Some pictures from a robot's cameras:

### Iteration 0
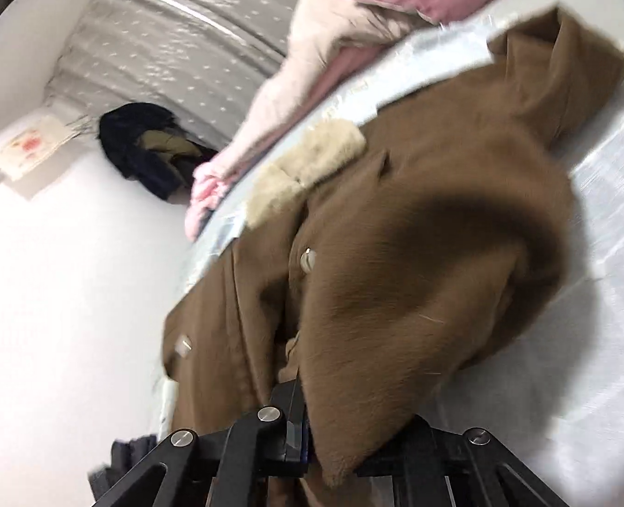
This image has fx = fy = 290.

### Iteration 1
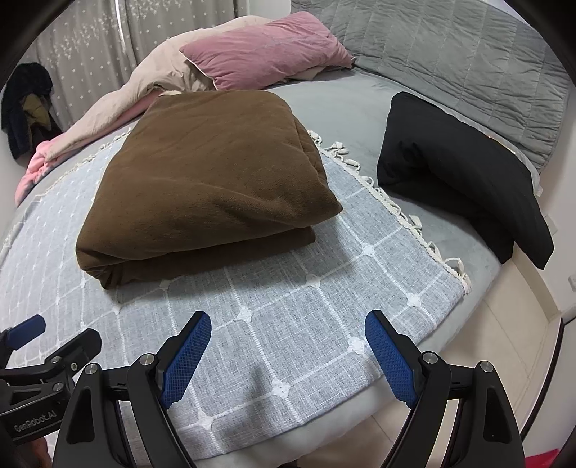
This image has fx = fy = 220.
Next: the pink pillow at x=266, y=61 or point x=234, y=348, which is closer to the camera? point x=234, y=348
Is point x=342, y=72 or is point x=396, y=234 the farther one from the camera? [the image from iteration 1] point x=342, y=72
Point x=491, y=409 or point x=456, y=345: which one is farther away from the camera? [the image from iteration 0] point x=491, y=409
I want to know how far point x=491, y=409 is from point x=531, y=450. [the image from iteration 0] about 3.5 centimetres
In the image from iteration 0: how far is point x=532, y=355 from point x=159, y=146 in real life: about 201.5 centimetres
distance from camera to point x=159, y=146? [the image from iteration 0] about 160.1 centimetres
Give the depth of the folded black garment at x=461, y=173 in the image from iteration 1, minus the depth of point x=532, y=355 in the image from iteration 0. 7.7 centimetres
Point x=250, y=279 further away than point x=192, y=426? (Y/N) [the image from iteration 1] Y
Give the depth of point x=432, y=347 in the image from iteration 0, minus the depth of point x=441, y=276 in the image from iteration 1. -10.7 centimetres
